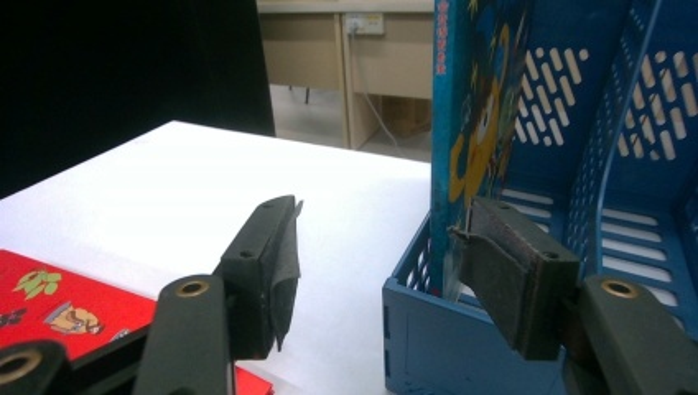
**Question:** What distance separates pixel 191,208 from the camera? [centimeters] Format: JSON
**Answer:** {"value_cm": 38.7}

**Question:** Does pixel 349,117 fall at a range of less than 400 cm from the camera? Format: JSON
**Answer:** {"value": true}

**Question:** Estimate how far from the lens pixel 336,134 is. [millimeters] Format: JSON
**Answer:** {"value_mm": 2135}

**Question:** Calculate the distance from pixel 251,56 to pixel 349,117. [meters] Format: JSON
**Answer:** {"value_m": 0.573}

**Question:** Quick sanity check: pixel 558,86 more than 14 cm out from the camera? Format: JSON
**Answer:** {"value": true}

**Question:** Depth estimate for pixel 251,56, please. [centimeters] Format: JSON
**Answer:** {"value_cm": 141.0}

